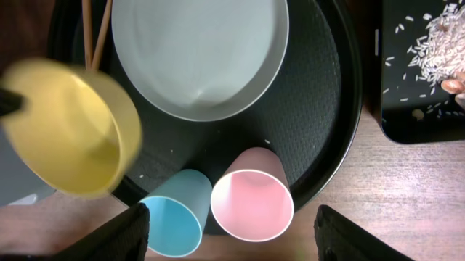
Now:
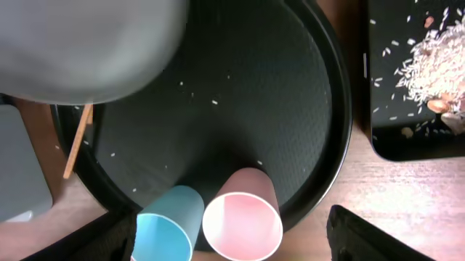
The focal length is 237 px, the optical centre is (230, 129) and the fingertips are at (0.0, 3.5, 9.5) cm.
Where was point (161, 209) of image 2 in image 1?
[169, 192]
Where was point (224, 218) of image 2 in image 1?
[232, 195]
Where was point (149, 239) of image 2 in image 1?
[159, 221]
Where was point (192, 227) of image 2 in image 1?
[201, 209]
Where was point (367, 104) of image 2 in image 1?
[377, 85]
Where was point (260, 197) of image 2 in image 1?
[270, 174]
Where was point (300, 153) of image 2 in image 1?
[309, 129]
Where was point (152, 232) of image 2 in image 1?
[161, 213]
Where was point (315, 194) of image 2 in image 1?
[321, 178]
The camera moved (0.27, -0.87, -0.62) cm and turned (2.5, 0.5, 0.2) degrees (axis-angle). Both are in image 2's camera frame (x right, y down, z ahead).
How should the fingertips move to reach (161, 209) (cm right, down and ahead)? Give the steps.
In image 1: (169, 192)
Lens distortion: small
Corrected for the turn = (169, 192) rotated by (-2.5, -0.5, -0.2) degrees = (166, 204)
Disparity in x = 166 - 161 = 5 px, too small to triangulate
Depth ≈ 24.7 cm
Right of the camera = (x - centre x) × depth / focal length = (161 - 230) × 24.7 / 237 = -7.2 cm
Down from the camera = (y - centre y) × depth / focal length = (209 - 129) × 24.7 / 237 = 8.3 cm
Offset = (right, down, depth) - fingertips = (-7.2, 8.3, 24.7) - (0.0, 3.5, 9.5) = (-7.2, 4.8, 15.2) cm
If I closed now, would that point be between the fingertips? no
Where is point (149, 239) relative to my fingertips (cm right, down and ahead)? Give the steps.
In image 1: (159, 221)
Lens distortion: small
Corrected for the turn = (159, 221) rotated by (-2.5, -0.5, -0.2) degrees = (156, 234)
Disparity in x = 156 - 149 = 7 px, too small to triangulate
Depth ≈ 26.4 cm
Right of the camera ≈ -9.1 cm
Down from the camera ≈ 12.4 cm
Offset = (right, down, depth) - fingertips = (-9.1, 12.4, 26.4) - (0.0, 3.5, 9.5) = (-9.1, 8.9, 16.9) cm
If I closed now, would that point be between the fingertips? no
